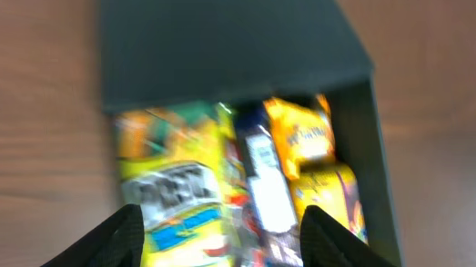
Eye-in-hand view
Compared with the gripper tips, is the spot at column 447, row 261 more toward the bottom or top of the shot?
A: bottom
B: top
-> A
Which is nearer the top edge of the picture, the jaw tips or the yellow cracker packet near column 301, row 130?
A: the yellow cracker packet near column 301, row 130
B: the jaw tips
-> A
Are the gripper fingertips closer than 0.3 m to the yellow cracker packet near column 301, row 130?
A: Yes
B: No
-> A
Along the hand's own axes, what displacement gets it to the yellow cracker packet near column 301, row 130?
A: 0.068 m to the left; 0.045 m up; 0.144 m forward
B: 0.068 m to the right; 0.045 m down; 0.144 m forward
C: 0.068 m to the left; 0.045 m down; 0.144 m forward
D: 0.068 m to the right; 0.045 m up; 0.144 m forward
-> B
